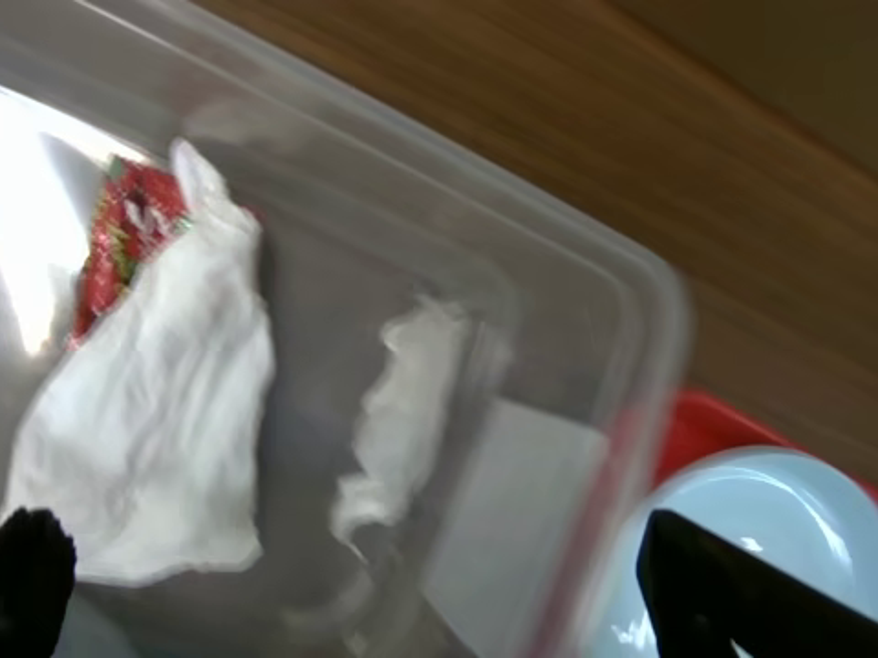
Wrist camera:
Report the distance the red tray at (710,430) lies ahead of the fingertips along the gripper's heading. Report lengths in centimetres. About 16.1 centimetres
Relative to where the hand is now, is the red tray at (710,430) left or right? Right
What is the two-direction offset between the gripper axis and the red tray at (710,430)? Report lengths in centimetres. Right by 16.9 centimetres, down by 9.4 centimetres
